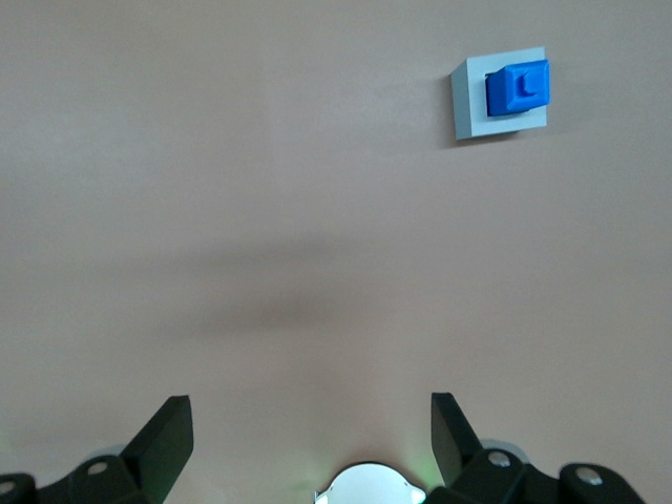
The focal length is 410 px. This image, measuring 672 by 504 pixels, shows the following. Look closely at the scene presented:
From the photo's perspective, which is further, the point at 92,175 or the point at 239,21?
the point at 92,175

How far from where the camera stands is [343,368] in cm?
64.2

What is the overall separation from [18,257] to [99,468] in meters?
0.69

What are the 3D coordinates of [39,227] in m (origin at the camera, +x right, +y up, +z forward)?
(-0.460, 0.039, 0.612)

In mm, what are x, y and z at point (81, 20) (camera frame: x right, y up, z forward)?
(-358, 321, 553)

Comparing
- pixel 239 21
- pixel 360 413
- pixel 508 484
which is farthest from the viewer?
pixel 360 413

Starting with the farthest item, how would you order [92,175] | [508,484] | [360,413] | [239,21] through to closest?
[360,413] > [92,175] > [239,21] > [508,484]

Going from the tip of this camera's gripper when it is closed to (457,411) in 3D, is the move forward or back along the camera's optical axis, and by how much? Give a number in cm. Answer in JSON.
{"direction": "back", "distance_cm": 3.2}

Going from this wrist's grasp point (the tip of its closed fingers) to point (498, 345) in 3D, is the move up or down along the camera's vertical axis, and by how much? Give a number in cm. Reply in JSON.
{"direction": "down", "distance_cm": 9.2}

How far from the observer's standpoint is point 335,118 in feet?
1.87

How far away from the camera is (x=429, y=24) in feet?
1.78

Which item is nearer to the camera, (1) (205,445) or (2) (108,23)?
(2) (108,23)

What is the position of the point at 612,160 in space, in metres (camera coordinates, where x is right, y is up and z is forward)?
(0.387, 0.132, 0.570)

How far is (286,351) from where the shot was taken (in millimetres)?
640

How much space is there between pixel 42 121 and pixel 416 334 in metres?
0.64

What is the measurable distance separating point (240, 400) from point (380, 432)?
235mm

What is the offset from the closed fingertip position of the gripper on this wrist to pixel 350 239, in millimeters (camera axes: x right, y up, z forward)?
(24, 72, 448)

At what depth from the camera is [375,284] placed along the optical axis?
615 mm

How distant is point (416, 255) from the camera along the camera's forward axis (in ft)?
1.98

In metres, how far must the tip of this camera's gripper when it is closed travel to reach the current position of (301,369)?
0.51

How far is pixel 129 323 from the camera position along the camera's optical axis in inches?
25.13

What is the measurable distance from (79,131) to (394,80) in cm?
45.9

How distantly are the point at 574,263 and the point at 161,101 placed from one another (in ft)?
2.12

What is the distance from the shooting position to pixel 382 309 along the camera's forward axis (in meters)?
0.62

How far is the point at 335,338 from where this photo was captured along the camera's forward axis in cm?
63.3

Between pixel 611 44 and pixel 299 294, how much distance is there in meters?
0.56
